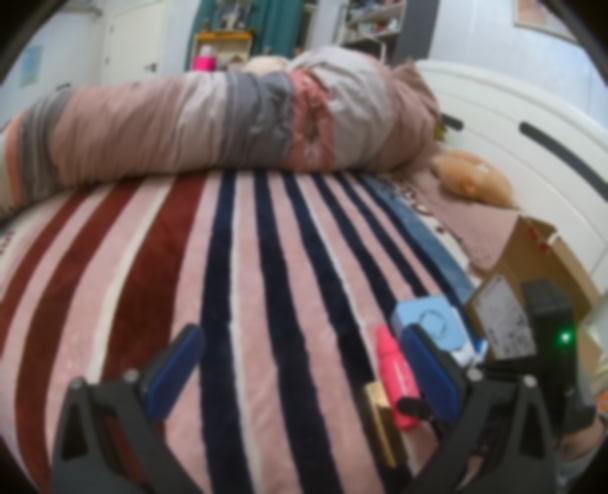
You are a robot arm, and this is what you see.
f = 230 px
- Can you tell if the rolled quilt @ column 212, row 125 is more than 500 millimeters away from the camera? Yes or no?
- No
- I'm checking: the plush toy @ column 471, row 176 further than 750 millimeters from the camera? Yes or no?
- No
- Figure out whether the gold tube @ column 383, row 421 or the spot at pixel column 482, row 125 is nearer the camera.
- The gold tube @ column 383, row 421
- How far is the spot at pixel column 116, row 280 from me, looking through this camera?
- 218 millimeters
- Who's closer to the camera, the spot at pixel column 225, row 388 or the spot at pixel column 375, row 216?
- The spot at pixel column 225, row 388
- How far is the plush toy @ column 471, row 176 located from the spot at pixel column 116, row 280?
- 708 millimeters
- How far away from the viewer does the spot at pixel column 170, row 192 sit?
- 391 millimeters
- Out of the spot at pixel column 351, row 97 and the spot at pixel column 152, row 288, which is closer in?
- The spot at pixel column 152, row 288
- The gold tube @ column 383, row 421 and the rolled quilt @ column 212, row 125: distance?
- 526 millimeters
